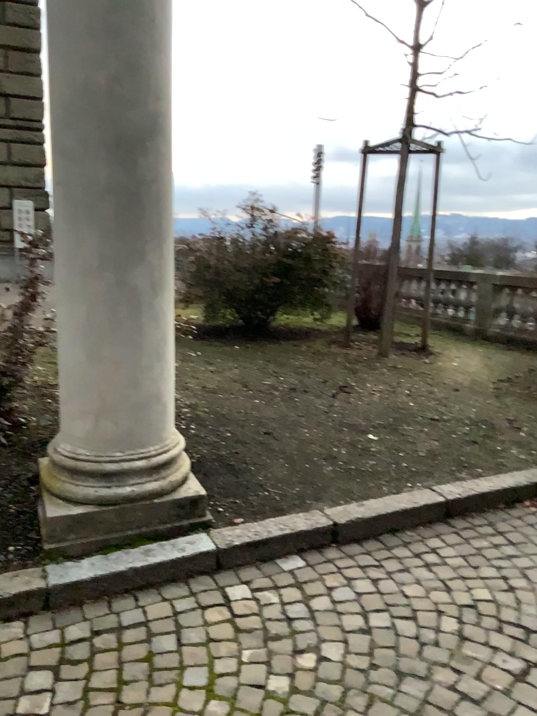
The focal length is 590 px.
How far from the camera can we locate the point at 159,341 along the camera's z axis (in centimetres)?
274

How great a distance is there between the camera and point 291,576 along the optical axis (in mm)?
2568

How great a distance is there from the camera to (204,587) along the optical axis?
2.47 metres

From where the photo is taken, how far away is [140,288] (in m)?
2.60

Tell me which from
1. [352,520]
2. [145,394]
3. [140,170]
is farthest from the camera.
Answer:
[352,520]

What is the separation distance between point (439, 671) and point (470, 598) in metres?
0.48

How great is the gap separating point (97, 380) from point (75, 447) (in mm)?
326

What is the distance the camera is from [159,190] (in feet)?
8.51

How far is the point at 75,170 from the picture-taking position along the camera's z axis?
2422 millimetres

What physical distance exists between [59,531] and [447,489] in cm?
198

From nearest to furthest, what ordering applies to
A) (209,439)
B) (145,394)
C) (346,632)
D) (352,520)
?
(346,632) < (145,394) < (352,520) < (209,439)

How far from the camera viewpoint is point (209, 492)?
3115 millimetres

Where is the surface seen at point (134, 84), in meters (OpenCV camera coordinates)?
(-0.54, -1.08, 2.41)

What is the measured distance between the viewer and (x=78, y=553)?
2531mm

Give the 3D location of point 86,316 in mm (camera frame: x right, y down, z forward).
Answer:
(-773, -146, 2531)

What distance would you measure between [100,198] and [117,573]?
1555 mm

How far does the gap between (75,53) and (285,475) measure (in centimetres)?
230

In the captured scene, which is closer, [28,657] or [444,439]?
[28,657]

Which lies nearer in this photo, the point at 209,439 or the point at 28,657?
the point at 28,657

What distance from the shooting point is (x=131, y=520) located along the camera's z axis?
8.68 ft

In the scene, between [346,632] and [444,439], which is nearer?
[346,632]

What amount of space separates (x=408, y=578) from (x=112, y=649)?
126 centimetres

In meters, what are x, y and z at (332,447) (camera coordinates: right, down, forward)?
(0.42, 0.62, 3.76)
